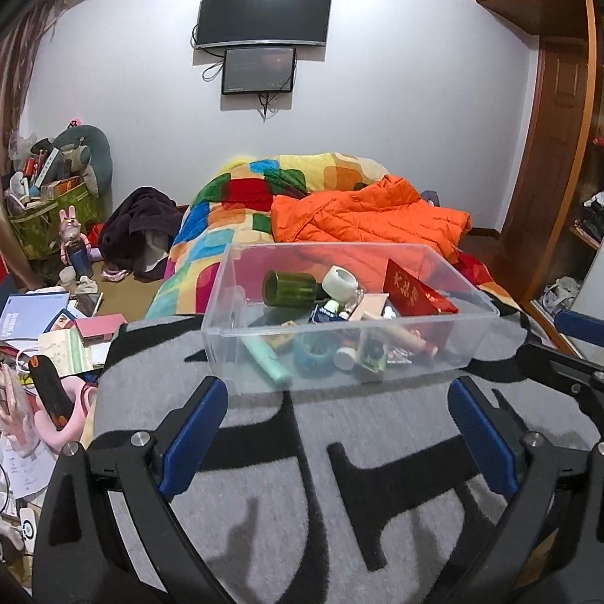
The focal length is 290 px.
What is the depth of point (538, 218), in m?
1.807
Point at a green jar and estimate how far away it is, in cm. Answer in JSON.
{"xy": [289, 288], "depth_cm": 30.9}
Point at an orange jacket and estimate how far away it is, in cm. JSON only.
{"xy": [365, 218], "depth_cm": 65.3}
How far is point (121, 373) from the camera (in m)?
0.221
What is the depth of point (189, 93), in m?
1.148
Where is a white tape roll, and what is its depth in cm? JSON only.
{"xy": [340, 281], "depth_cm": 32.6}
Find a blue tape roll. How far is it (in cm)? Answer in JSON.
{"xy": [315, 355], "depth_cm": 22.0}
